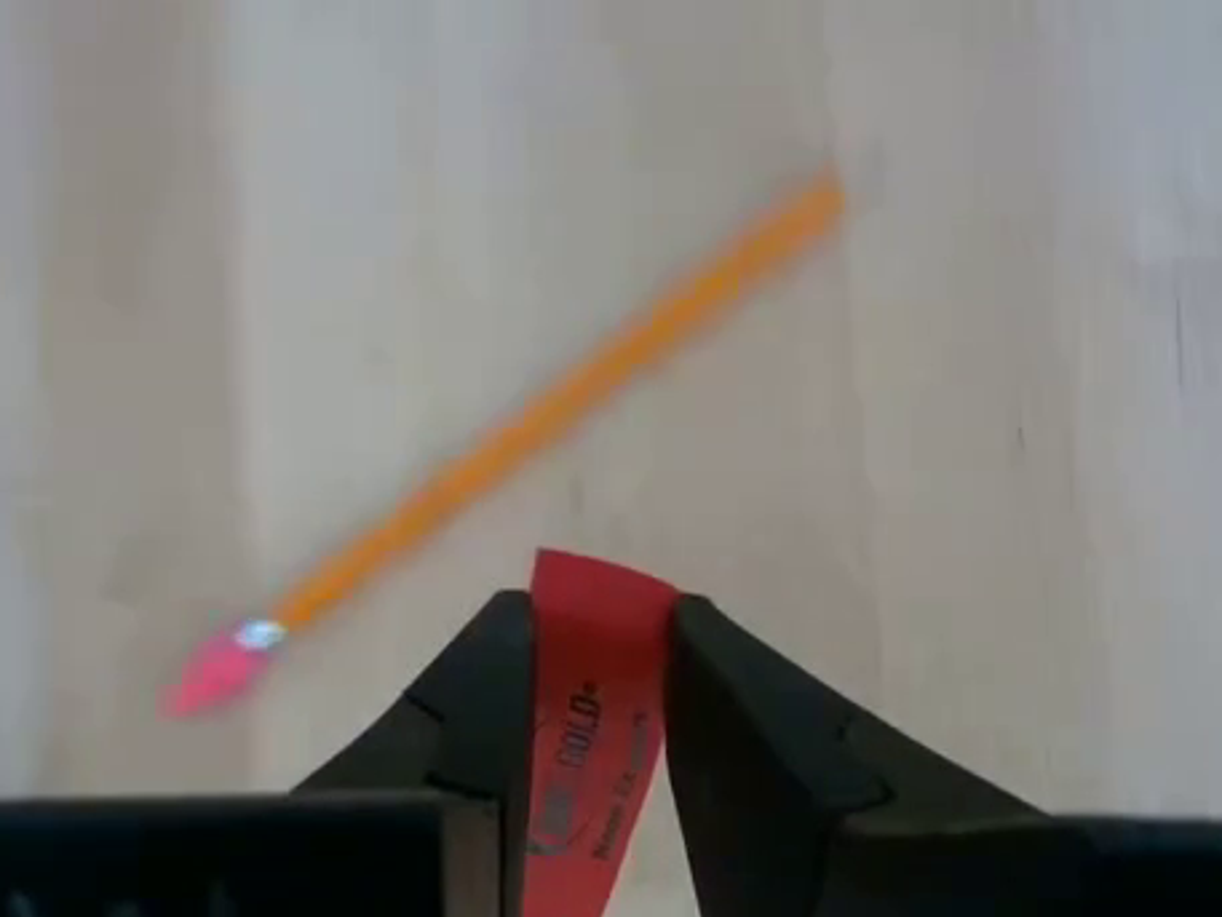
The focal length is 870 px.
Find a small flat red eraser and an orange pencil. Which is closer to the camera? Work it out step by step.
Small flat red eraser: at (600, 720), depth ≈ 10.5 cm
Orange pencil: at (525, 439), depth ≈ 19.7 cm
Depths: 10.5 < 19.7
Closer: small flat red eraser
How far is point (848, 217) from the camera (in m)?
0.200
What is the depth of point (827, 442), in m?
0.197
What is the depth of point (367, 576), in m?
0.196
